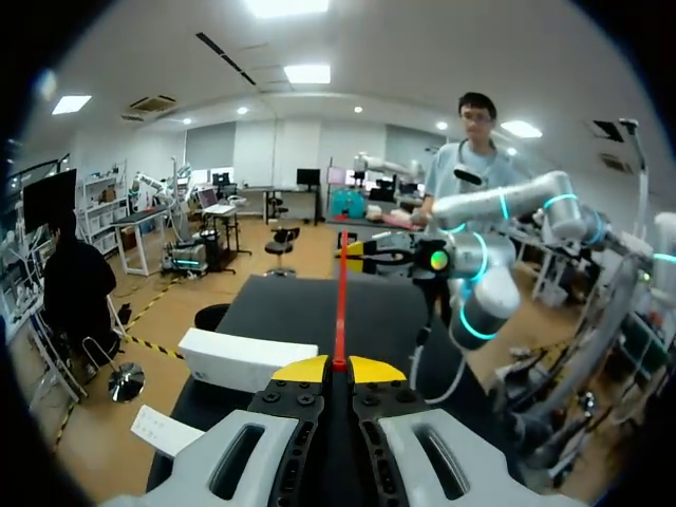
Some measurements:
Q1. distance camera the spot at pixel (280, 179)
(Unit: feet) A rough figure will do.
A1. 16

Q2. Tell which is farther away: the spot at pixel (286, 268) or the spot at pixel (492, 348).
A2. spot at pixel (286, 268)

Q3. Work out how far the spot at pixel (228, 158) is from the camera's viewpoint. (Unit: feet) A rough figure will do.
A3. 15

